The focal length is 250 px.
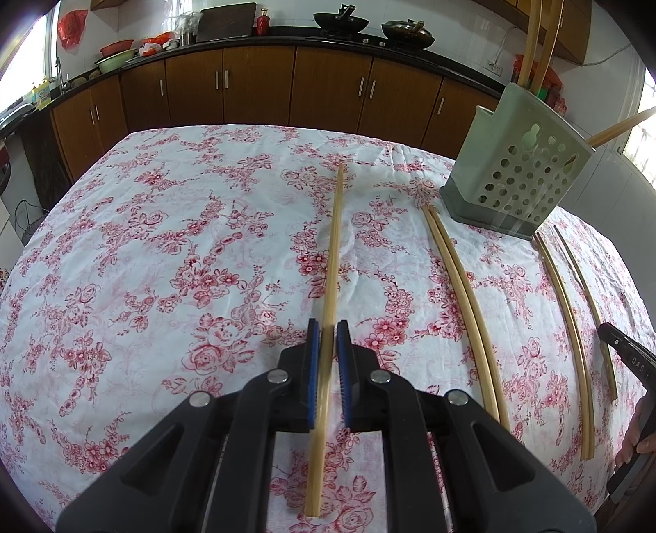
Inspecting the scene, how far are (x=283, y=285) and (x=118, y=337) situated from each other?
10.6cm

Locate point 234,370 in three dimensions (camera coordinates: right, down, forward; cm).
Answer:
(-4.4, 4.9, 10.9)

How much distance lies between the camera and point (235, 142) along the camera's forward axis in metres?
0.25

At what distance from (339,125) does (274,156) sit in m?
1.15

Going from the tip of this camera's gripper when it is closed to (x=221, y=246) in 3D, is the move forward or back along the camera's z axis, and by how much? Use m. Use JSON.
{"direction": "forward", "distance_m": 0.024}

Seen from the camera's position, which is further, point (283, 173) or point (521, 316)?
point (283, 173)

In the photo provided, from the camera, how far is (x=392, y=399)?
0.219ft

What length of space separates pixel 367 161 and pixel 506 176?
14.6cm

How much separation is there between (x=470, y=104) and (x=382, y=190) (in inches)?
52.31

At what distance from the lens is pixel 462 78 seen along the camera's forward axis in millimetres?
877

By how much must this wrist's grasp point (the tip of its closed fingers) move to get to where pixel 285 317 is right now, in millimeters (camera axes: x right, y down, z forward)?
(-21, -8, 0)

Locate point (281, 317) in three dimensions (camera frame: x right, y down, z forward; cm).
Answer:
(-2.4, 2.7, 13.1)

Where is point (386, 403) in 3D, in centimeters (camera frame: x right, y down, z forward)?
(1.8, 4.1, 6.7)

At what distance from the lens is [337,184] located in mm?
214

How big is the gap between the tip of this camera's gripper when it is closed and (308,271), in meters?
0.04

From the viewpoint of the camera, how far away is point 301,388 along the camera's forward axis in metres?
0.07

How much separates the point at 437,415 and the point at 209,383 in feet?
0.32

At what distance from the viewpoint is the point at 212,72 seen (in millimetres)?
908

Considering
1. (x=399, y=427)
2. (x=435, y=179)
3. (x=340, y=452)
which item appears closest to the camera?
(x=399, y=427)

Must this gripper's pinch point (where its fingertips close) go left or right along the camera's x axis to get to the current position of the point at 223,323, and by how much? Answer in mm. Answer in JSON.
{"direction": "left", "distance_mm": 54}

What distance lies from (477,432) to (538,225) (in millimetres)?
269

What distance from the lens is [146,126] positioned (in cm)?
109.8

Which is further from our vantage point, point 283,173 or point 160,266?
point 283,173

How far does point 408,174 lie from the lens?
9.86 inches

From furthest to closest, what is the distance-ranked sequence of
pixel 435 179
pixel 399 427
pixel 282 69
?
pixel 282 69 → pixel 435 179 → pixel 399 427

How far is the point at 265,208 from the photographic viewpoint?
18.3 centimetres
